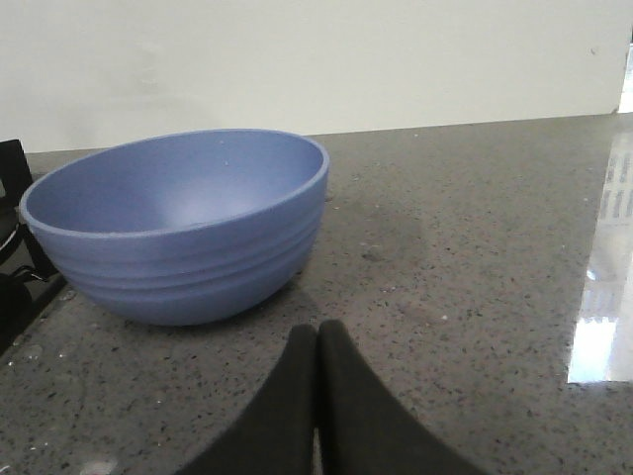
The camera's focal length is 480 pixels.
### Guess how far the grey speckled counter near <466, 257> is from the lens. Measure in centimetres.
about 29.0cm

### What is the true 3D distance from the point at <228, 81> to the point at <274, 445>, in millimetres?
about 524mm

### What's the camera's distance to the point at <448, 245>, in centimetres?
about 30.4cm

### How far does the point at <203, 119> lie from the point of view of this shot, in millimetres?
about 563mm

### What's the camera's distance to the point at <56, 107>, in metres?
about 0.559m

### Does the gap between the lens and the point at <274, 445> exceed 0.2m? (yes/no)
no

